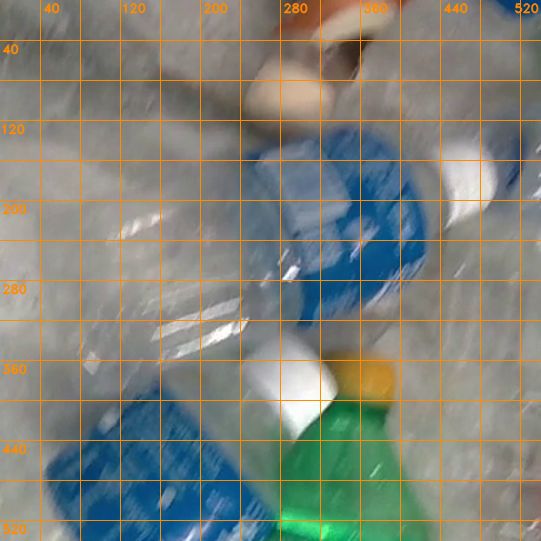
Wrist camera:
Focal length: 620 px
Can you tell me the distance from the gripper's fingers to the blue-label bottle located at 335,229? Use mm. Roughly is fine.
110 millimetres
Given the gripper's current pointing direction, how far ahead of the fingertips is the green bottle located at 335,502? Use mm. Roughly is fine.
80 millimetres
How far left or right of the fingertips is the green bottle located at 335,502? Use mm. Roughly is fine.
Right 29 millimetres
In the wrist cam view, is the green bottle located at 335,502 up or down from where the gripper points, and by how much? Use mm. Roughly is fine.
Down 92 millimetres
